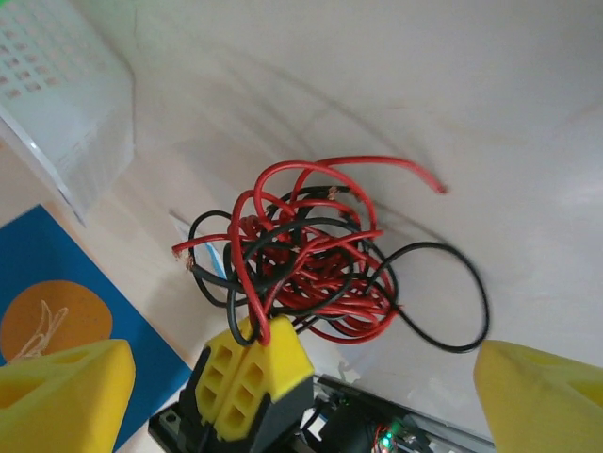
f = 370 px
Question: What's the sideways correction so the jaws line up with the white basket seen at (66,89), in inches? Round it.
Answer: Left: 7 in.

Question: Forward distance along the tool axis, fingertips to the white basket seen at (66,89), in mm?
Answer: ~222 mm.

